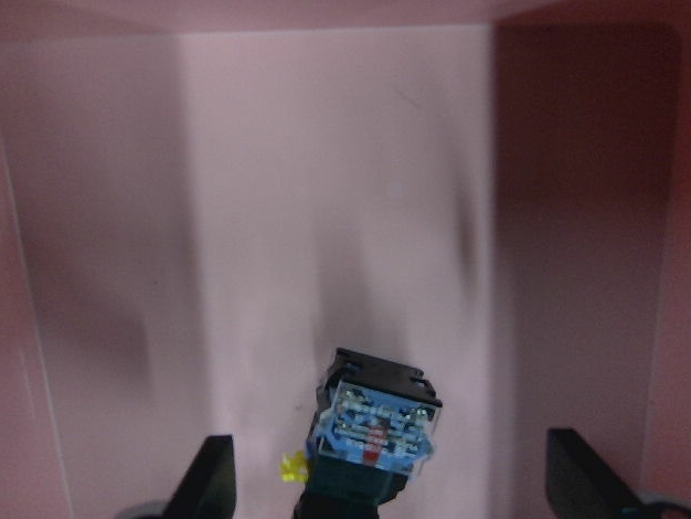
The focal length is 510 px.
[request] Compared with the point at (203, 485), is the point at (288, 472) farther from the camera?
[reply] yes
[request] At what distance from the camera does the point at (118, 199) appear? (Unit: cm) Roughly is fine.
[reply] I'd estimate 16 centimeters.
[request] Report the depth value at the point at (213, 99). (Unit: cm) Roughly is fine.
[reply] I'd estimate 16 centimeters.
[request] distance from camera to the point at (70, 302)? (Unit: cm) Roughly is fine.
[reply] Somewhere near 17 centimeters.
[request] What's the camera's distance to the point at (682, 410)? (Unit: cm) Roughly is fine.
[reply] Maybe 18 centimeters.
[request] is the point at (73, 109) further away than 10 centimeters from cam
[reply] yes
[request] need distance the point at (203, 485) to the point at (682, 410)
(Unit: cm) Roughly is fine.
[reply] I get 16 centimeters.
